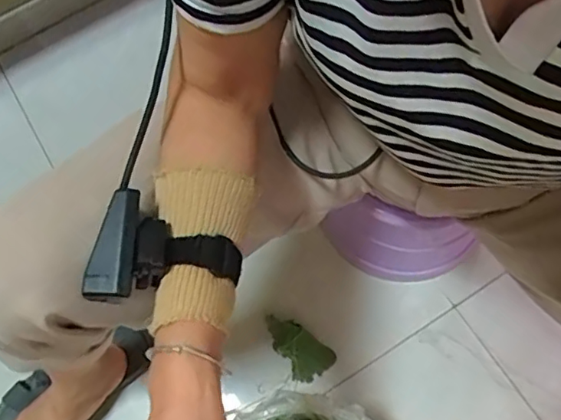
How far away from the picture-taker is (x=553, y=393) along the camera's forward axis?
72.7 cm

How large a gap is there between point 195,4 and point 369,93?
4.53 inches

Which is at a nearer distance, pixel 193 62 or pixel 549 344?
pixel 193 62

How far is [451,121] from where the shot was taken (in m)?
0.32

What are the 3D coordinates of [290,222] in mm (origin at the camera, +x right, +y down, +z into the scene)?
(10, 12, 542)

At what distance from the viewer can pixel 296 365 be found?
747mm

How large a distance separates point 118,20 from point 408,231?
0.63 meters

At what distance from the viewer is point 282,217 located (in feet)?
1.76

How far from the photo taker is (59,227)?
1.205 ft

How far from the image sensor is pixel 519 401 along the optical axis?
0.73m

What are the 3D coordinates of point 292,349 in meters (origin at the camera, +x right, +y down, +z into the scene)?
(0.016, 0.185, 0.748)

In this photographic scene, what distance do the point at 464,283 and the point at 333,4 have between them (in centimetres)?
59.1

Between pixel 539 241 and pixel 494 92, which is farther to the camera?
pixel 539 241

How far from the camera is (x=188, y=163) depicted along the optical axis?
375 millimetres

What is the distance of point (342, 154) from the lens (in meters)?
0.52

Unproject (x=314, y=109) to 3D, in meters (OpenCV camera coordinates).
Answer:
(0.030, -0.088, 0.500)

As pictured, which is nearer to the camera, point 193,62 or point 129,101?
point 193,62

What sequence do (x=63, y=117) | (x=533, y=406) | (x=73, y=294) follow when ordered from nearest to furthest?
(x=73, y=294), (x=533, y=406), (x=63, y=117)

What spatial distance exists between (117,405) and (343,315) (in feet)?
1.07

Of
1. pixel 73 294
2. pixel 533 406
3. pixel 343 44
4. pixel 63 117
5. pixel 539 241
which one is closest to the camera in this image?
pixel 343 44

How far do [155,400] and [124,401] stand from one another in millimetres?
466

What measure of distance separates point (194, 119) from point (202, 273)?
0.11m

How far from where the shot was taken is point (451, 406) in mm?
739
